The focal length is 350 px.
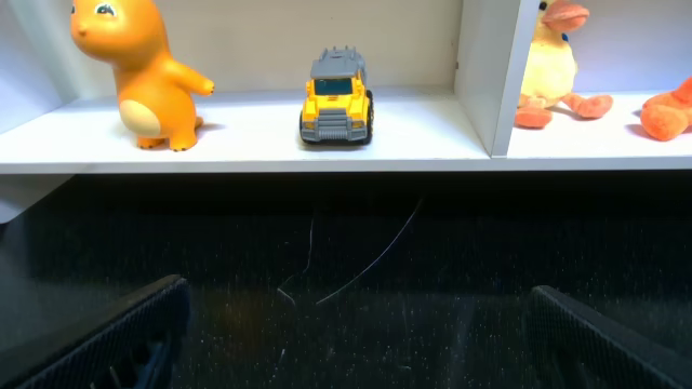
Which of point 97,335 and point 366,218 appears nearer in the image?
point 97,335

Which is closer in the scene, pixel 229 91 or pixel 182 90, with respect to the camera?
pixel 182 90

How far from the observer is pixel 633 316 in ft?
0.844

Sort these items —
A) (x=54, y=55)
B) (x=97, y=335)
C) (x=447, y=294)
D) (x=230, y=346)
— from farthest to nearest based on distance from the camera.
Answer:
(x=54, y=55), (x=447, y=294), (x=230, y=346), (x=97, y=335)

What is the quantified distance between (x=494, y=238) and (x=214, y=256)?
0.896 ft

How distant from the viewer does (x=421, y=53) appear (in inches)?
16.97

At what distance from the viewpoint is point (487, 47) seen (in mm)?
301

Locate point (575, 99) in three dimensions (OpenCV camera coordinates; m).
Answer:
(0.226, -0.091, 0.330)

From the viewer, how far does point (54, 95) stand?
47.6cm

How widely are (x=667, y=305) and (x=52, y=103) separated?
0.703 m

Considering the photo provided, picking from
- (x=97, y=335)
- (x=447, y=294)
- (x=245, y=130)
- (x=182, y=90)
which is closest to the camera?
(x=97, y=335)

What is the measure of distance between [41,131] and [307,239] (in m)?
0.342

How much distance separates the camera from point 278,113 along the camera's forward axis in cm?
40.1

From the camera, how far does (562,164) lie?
0.911 ft

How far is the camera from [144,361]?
0.082m

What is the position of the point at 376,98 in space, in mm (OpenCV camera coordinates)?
(46, -116, 422)

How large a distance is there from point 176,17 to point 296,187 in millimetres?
262

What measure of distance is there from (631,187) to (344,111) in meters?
0.347

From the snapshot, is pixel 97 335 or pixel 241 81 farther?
pixel 241 81

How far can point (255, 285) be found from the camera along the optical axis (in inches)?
12.08

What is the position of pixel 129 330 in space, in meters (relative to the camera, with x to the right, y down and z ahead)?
(-0.044, 0.028, 0.073)

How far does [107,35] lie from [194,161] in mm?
113

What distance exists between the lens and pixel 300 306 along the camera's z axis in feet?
0.937
